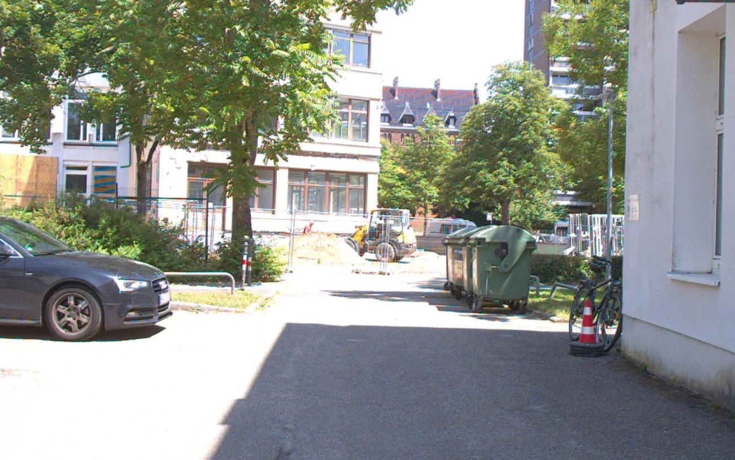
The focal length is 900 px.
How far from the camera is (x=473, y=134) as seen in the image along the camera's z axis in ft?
211

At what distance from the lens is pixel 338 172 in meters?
53.0

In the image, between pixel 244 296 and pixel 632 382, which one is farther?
pixel 244 296

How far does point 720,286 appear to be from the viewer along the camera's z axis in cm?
765

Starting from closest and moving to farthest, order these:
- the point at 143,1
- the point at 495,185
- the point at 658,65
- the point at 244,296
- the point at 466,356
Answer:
the point at 658,65 < the point at 466,356 < the point at 244,296 < the point at 143,1 < the point at 495,185

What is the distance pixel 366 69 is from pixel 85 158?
1723cm

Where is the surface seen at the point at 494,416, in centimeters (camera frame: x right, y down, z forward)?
(99, 139, 711)

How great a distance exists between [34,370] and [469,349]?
4.76m

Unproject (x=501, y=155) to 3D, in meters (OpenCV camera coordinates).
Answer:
(9.44, -5.01, 63.62)

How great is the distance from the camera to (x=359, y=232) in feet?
146

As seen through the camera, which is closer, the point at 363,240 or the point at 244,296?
the point at 244,296

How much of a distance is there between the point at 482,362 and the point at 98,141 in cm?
4670

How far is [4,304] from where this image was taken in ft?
34.2

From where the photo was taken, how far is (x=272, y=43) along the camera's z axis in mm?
19010

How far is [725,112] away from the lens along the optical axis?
864 cm

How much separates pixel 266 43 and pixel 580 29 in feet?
27.3

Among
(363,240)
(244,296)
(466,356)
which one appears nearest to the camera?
(466,356)

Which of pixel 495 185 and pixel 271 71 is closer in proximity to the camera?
pixel 271 71

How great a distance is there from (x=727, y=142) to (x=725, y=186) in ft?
1.19

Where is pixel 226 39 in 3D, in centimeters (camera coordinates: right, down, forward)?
(-337, -435, 2163)

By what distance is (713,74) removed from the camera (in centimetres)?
876

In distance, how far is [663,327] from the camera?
915cm

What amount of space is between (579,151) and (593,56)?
4566 mm
